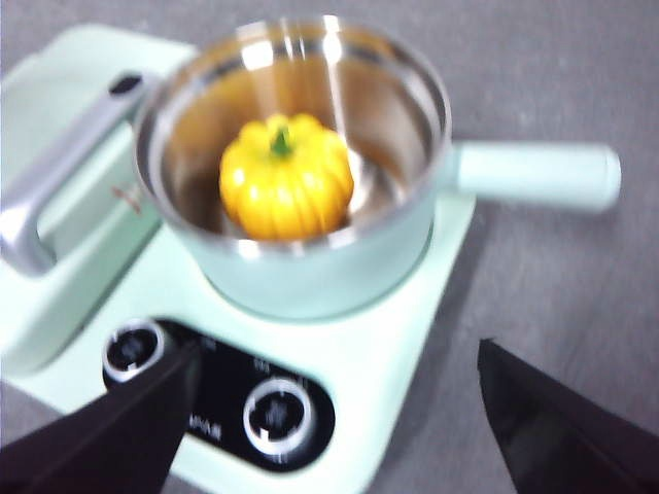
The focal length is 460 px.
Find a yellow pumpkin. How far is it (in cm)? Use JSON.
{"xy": [285, 179], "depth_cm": 24.9}
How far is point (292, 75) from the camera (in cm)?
28.0
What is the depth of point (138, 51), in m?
0.35
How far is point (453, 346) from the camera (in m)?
0.30
